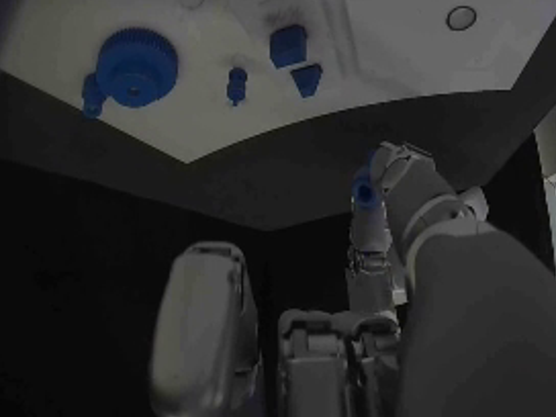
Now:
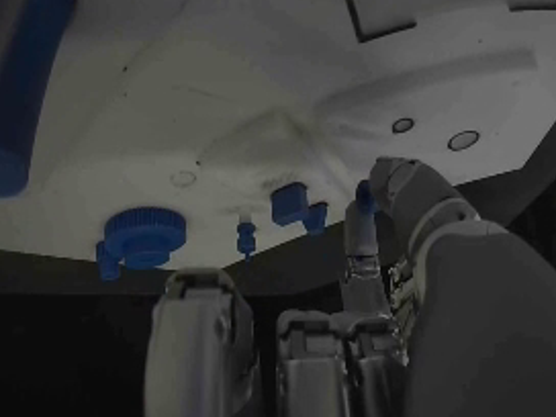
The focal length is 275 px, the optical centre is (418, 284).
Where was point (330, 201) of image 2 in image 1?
[325, 66]
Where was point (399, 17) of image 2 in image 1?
out of view
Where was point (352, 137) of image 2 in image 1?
out of view
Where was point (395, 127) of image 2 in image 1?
out of view
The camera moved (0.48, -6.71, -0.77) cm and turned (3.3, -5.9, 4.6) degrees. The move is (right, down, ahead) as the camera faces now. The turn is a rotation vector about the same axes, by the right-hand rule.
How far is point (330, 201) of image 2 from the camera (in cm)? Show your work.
Same point in image 1: (325, 66)
Lens distortion: too large to triangulate
Estimated depth: about 20.3 cm
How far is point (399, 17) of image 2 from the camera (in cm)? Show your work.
Same point in image 1: out of view, so can't triangulate
Estimated depth: about 6.5 cm
